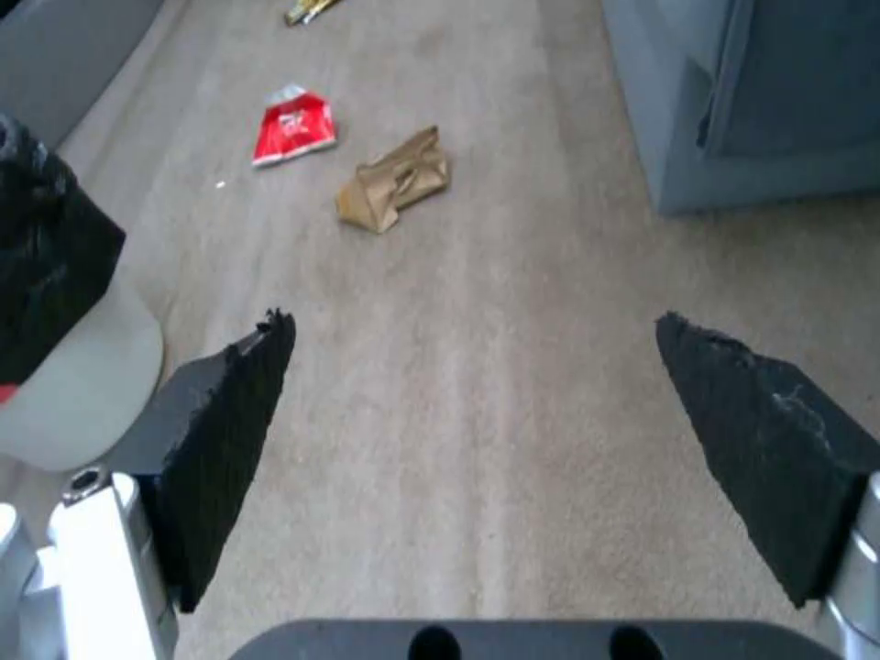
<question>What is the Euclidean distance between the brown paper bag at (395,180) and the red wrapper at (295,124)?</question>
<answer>25.9 cm</answer>
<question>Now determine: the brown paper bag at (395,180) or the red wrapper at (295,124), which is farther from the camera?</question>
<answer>the red wrapper</answer>
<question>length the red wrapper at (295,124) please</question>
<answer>14.7 cm</answer>
